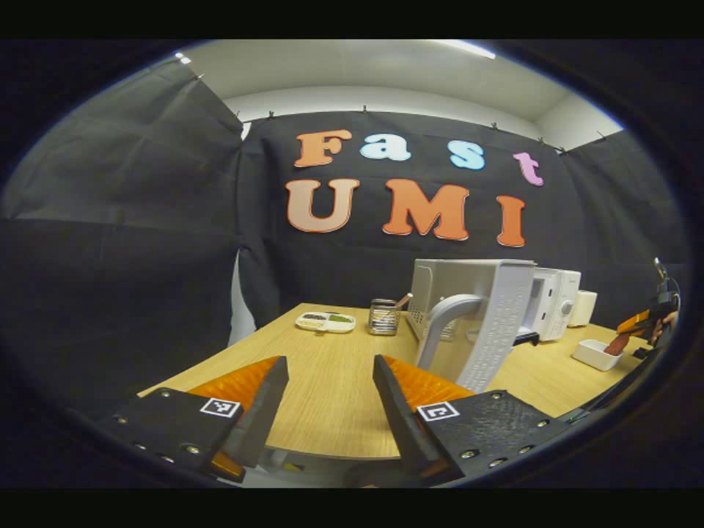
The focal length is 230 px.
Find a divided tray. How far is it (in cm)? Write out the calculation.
Location: (325, 321)
Opposite edges: (296, 319), (355, 324)
Size in pixels = sqrt((355 - 296)^2 + (324 - 319)^2) = 59 px
Physical size ≈ 16.6 cm
Distance = focal length * physical size / size in pixels = 230 * 16.6 / 59 = 64.7 cm
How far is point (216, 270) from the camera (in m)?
0.934
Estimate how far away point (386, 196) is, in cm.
92.7
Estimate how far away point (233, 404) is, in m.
0.073
